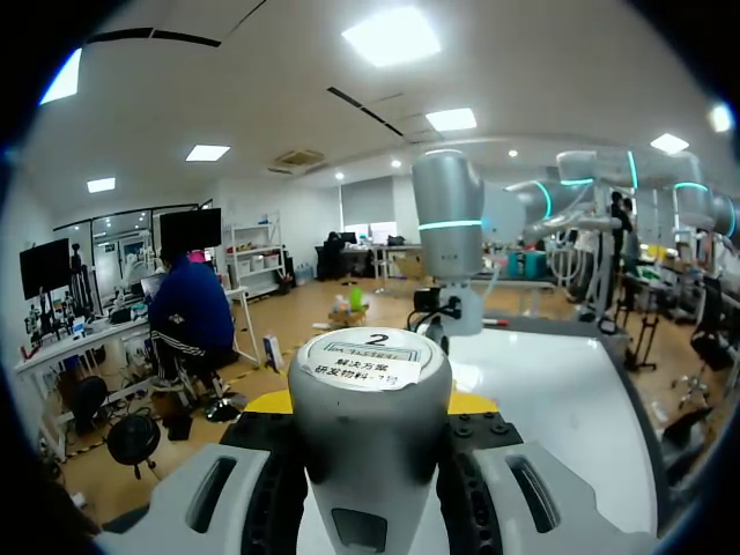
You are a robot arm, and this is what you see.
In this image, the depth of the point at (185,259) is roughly 117 centimeters.
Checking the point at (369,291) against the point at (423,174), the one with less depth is the point at (423,174).
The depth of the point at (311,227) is 554 centimeters.
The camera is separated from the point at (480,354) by 56 centimeters.
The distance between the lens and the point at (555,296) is 321 centimeters.
